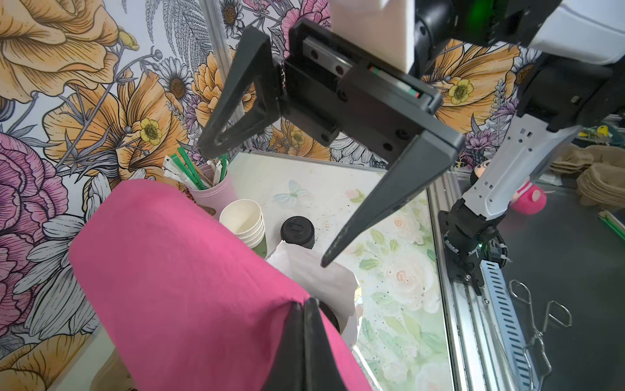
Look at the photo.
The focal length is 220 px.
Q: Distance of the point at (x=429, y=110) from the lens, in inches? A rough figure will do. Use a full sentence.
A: The distance between the lens and the point at (x=429, y=110) is 5 in.
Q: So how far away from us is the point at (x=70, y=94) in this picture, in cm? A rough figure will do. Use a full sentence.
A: From the lens, the point at (x=70, y=94) is about 40 cm away.
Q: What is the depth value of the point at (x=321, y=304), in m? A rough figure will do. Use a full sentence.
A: Measured from the camera, the point at (x=321, y=304) is 0.35 m away.
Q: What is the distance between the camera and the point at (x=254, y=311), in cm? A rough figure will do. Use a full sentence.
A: The camera is separated from the point at (x=254, y=311) by 9 cm.
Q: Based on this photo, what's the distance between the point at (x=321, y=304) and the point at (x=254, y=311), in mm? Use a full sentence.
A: The direct distance between the point at (x=321, y=304) and the point at (x=254, y=311) works out to 296 mm.
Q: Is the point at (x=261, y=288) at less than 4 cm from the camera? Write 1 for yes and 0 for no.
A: 0
